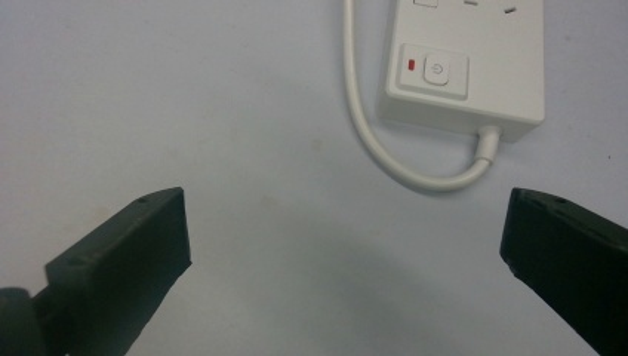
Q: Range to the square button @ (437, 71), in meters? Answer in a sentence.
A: From where the picture was taken, the square button @ (437, 71) is about 0.169 m away.
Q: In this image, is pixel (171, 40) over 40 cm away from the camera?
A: Nope.
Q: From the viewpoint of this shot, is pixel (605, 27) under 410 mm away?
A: Yep.
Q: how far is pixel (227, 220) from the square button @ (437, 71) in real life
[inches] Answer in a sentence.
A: The 3D distance between the square button @ (437, 71) and pixel (227, 220) comes to 5.3 in.
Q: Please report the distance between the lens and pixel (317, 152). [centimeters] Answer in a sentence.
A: Measured from the camera, pixel (317, 152) is 18.2 cm away.
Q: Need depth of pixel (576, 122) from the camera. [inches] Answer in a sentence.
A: Seen from the camera, pixel (576, 122) lies at a depth of 7.6 in.
